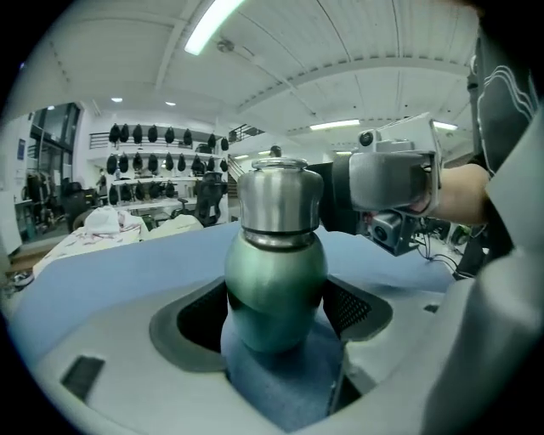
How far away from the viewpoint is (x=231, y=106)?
2438 millimetres

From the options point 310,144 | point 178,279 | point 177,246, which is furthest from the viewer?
point 310,144

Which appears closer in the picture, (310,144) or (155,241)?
(155,241)

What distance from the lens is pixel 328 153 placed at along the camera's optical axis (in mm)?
4444

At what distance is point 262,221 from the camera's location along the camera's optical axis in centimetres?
7.6

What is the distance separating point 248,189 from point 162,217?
2499 mm

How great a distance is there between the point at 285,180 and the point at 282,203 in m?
0.01

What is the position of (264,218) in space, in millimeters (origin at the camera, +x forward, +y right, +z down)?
(76, -6, 2)

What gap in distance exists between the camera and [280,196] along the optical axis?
7.2cm

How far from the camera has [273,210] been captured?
0.242 ft

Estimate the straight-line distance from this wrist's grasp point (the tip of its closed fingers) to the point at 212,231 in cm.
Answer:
29.3

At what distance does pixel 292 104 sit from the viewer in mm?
2374

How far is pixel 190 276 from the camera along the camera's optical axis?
16.7 cm

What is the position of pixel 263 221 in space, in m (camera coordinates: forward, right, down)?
(0.076, -0.007, 0.004)

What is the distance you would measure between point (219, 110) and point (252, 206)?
3.51 meters

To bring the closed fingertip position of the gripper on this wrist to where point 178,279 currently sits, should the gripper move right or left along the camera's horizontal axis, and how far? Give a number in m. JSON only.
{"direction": "left", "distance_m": 0.154}

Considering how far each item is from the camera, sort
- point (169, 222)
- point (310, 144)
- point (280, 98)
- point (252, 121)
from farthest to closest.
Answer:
point (310, 144) → point (252, 121) → point (280, 98) → point (169, 222)

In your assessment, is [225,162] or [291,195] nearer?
[291,195]

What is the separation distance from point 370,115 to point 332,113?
936mm

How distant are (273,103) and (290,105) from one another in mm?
405

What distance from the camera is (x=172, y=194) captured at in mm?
1628

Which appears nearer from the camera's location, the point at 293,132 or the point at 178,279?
the point at 178,279

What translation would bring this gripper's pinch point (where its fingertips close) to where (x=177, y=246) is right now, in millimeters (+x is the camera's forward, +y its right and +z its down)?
(133, -225, 17)

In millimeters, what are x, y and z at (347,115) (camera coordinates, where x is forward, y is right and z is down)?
(2463, 1819, -2509)

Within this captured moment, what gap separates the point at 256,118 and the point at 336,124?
2107 mm

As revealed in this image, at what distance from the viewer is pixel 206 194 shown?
62.46 inches

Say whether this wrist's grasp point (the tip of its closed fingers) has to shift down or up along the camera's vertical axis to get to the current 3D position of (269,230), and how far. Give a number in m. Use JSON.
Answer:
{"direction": "up", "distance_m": 0.044}
